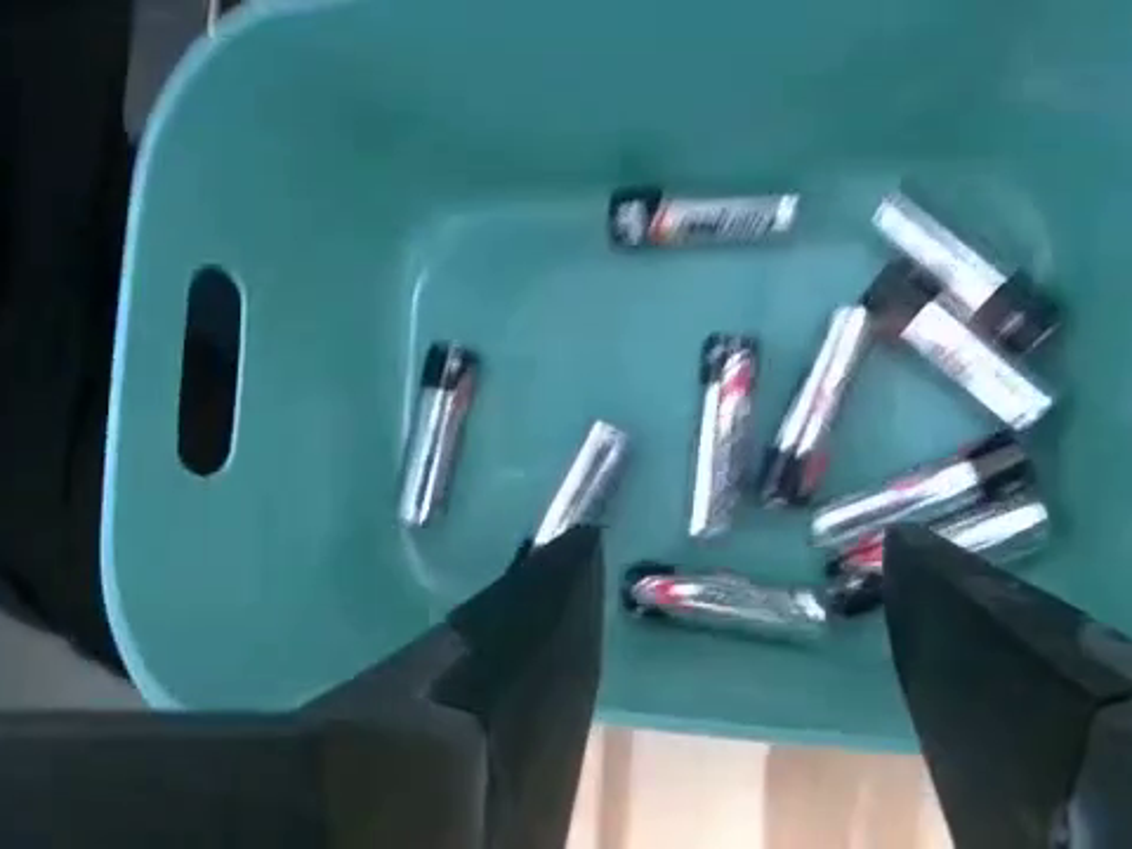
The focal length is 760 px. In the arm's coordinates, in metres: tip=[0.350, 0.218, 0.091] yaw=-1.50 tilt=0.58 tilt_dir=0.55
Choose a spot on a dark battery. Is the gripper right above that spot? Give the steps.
Dark battery: at (732, 352)
Spot straight below the gripper: (805, 552)
Offset right in the image ≈ -0.017 m
Offset up in the image ≈ 0.049 m
Image right, in the arm's axes = (cos(yaw), sin(yaw)) = (cos(-1.50), sin(-1.50)) = (0.071, -0.997)
Image up, in the arm's axes = (-sin(yaw), cos(yaw)) = (0.997, 0.071)
Move = offset right × image right + offset up × image up = -0.017 × (0.071, -0.997) + 0.049 × (0.997, 0.071) = (0.048, 0.020) m
Target = tip + move = (0.350, 0.218) + (0.048, 0.020) = (0.398, 0.238) m
Length of the move = √(0.048² + 0.020²) = 0.052 m
Lined up (within 0.02 m)? 0.052 ≥ 0.02, so no
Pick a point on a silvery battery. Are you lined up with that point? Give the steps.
Silvery battery: at (909, 317)
Spot straight below the gripper: (805, 552)
Offset right in the image ≈ 0.026 m
Offset up in the image ≈ 0.054 m
Image right, in the arm's axes = (cos(yaw), sin(yaw)) = (cos(-1.50), sin(-1.50)) = (0.071, -0.997)
Image up, in the arm's axes = (-sin(yaw), cos(yaw)) = (0.997, 0.071)
Move = offset right × image right + offset up × image up = 0.026 × (0.071, -0.997) + 0.054 × (0.997, 0.071) = (0.056, -0.022) m
Target = tip + move = (0.350, 0.218) + (0.056, -0.022) = (0.406, 0.196) m
Length of the move = √(0.056² + (-0.022)²) = 0.060 m
Lined up (within 0.02 m)? 0.060 ≥ 0.02, so no
